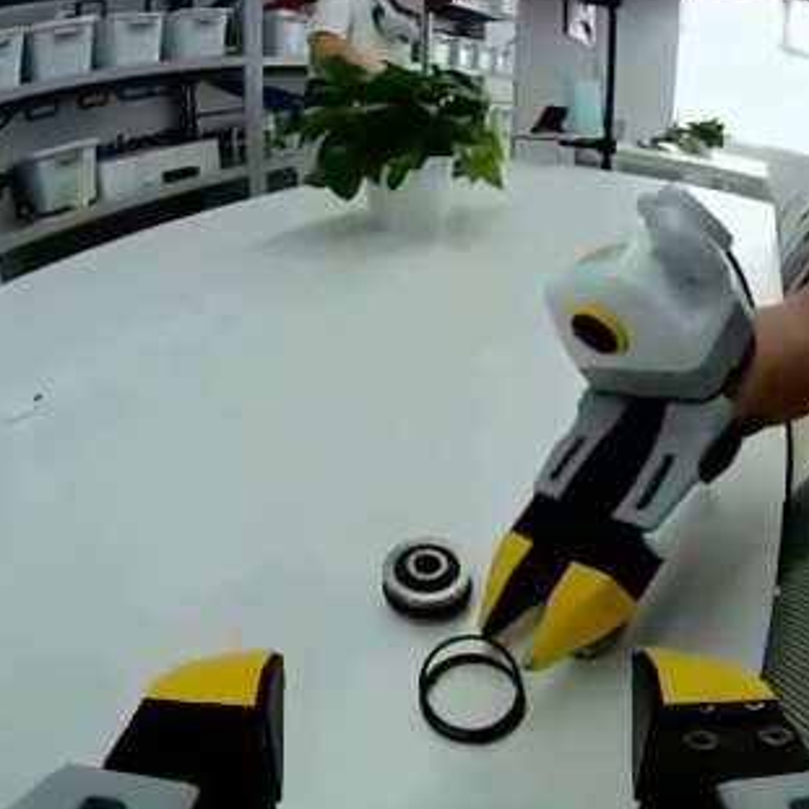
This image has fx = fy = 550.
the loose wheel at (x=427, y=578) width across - 0.04 m
